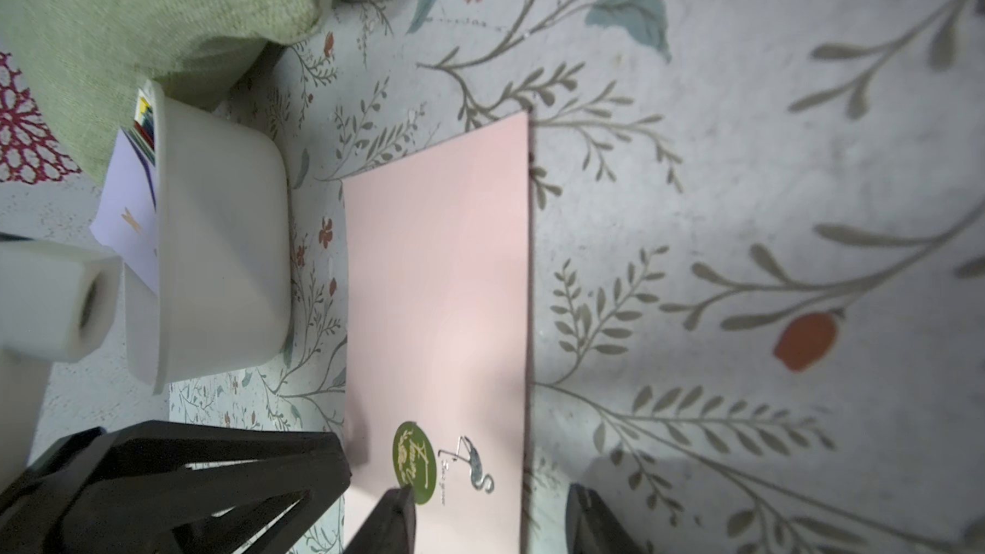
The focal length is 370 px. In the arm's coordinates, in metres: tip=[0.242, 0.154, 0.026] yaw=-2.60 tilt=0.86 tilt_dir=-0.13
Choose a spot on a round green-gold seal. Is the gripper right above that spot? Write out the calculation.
Round green-gold seal: at (411, 448)
Spot straight below the gripper: (535, 487)
Offset right in the picture ~ -0.060 m
Offset up in the picture ~ -0.003 m
Picture right, in the arm's axes = (cos(yaw), sin(yaw)) = (cos(-2.60), sin(-2.60)) = (-0.857, -0.516)
Picture up, in the arm's axes = (-sin(yaw), cos(yaw)) = (0.516, -0.857)
Move = offset right * picture right + offset up * picture up = -0.060 * (-0.857, -0.516) + (-0.003) * (0.516, -0.857) = (0.050, 0.034) m
New position = tip + move = (0.242, 0.154) + (0.050, 0.034) = (0.292, 0.188) m
Length of the move = sqrt(0.050**2 + 0.034**2) = 0.060 m
Lined up (within 0.02 m)? 0.060 >= 0.02, so no
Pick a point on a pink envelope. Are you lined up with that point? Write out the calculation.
Pink envelope: at (440, 208)
Spot straight below the gripper: (535, 487)
Offset right in the picture ~ -0.040 m
Offset up in the picture ~ 0.085 m
Picture right, in the arm's axes = (cos(yaw), sin(yaw)) = (cos(-2.60), sin(-2.60)) = (-0.857, -0.516)
Picture up, in the arm's axes = (-sin(yaw), cos(yaw)) = (0.516, -0.857)
Move = offset right * picture right + offset up * picture up = -0.040 * (-0.857, -0.516) + 0.085 * (0.516, -0.857) = (0.078, -0.052) m
New position = tip + move = (0.242, 0.154) + (0.078, -0.052) = (0.320, 0.102) m
Length of the move = sqrt(0.078**2 + (-0.052)**2) = 0.094 m
Lined up (within 0.02 m)? 0.094 >= 0.02, so no
